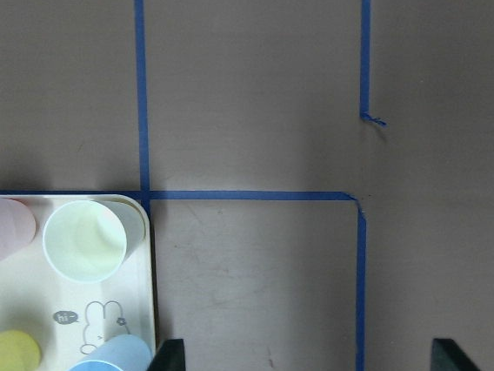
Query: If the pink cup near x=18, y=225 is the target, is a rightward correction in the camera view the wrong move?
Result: Yes.
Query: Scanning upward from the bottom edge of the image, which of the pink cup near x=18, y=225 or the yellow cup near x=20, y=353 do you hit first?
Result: The yellow cup.
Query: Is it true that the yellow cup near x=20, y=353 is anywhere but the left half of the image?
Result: No.
